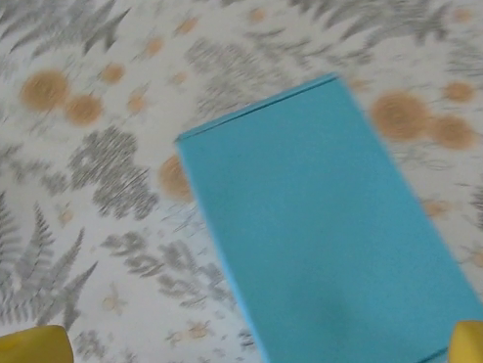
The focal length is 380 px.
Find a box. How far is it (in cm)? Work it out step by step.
Location: (352, 292)
Edges: (232, 288), (419, 206)
Span in the image = √((419 - 232)² + (288 - 206)²) = 204 px
Actual span ≈ 13.1 cm
Depth = focal length · actual span / span in the image = 380 · 13.1 / 204 = 24.4 cm
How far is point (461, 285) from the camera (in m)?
0.23
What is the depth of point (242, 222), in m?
0.25
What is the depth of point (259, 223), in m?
0.24
